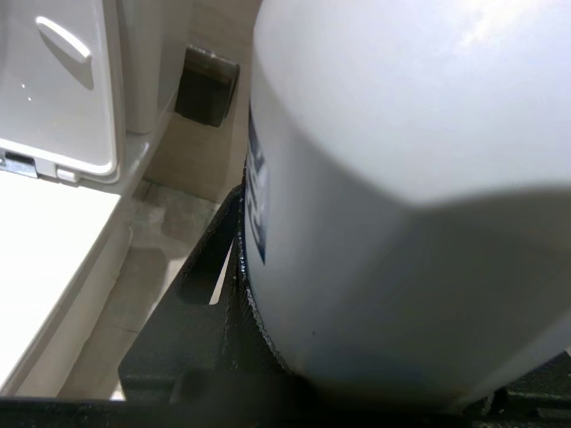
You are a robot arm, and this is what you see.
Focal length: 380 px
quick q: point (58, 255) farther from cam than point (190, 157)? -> no
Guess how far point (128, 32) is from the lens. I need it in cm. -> 34.8 centimeters
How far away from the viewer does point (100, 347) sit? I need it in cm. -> 75.7 centimeters
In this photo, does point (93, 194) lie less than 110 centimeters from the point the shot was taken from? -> yes
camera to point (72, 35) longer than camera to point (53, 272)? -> no
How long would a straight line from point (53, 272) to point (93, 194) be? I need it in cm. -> 10.3 centimeters
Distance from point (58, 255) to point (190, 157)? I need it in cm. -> 53.0 centimeters
